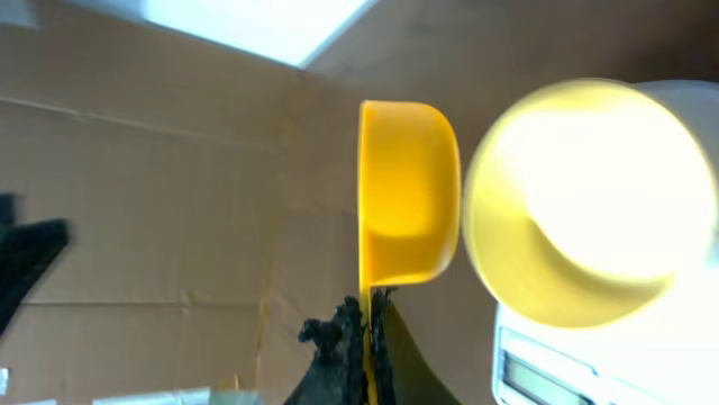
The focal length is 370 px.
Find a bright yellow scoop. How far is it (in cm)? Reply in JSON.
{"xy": [408, 181], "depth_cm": 9.4}
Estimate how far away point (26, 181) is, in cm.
69.8
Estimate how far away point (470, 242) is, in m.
0.221
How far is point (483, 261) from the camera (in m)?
0.214
